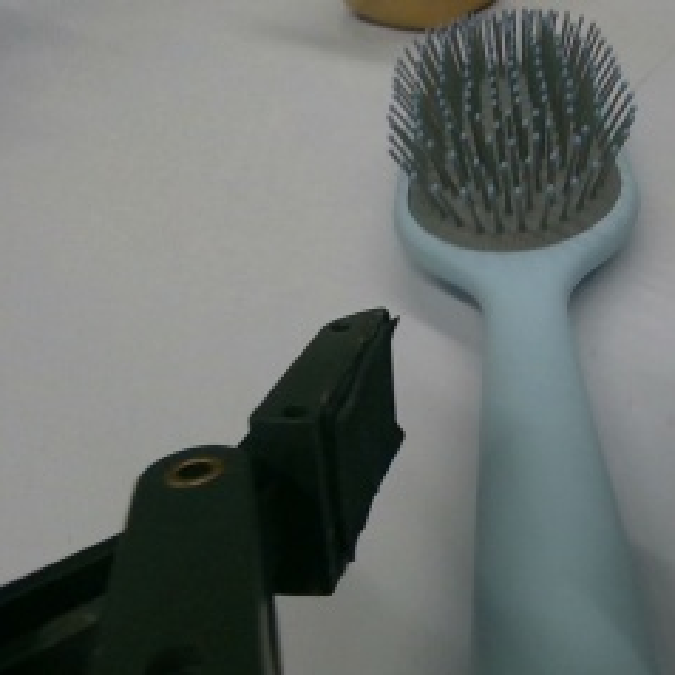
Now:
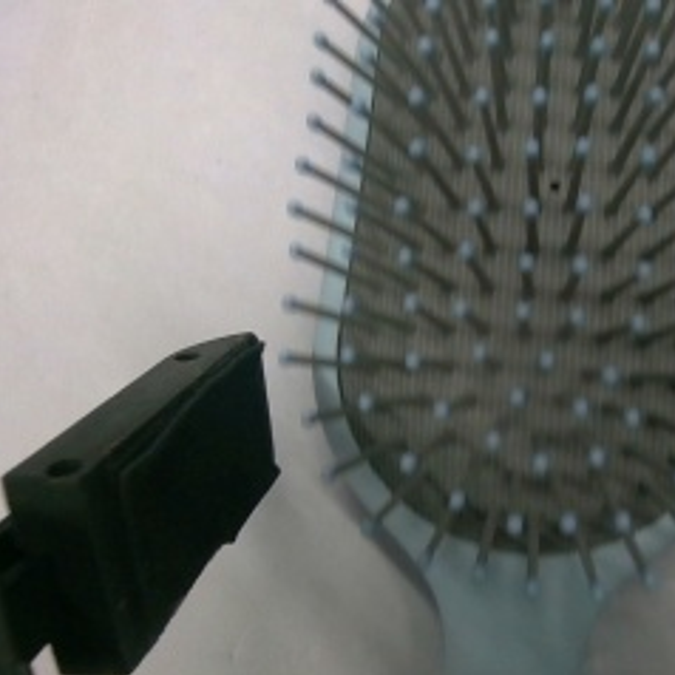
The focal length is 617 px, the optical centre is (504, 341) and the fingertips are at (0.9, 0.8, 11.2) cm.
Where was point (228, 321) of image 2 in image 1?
[358, 297]
